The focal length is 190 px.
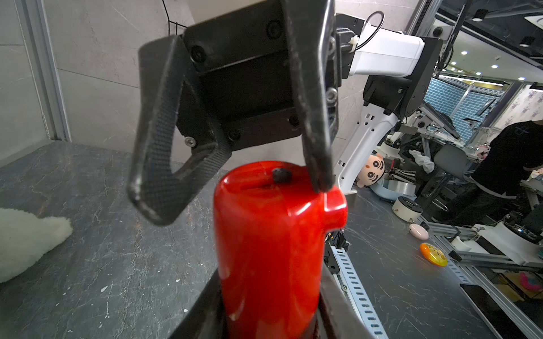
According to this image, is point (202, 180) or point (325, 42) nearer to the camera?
point (325, 42)

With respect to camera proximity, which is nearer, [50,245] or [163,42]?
[163,42]

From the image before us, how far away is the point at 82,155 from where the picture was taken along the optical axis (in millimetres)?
546

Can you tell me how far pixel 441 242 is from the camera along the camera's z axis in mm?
666

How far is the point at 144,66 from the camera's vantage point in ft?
0.263

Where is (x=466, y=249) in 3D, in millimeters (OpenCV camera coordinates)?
(667, 281, 646)

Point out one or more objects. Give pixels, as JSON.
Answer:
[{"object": "small dark knob", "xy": [281, 175]}]

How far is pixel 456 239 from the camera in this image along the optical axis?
0.678 meters

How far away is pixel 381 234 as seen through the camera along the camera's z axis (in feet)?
2.014

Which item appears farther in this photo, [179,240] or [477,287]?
[477,287]

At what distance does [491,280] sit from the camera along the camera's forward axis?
57.8 centimetres

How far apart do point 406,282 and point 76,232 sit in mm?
746

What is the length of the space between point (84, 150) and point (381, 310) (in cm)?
87.5

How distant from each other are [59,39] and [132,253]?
60.7cm

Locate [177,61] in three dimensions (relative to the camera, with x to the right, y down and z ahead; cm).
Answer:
(-4.2, -4.2, 8.5)

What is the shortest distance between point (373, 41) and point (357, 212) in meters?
0.562

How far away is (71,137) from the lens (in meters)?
0.642

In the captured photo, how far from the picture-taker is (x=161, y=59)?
0.080 m
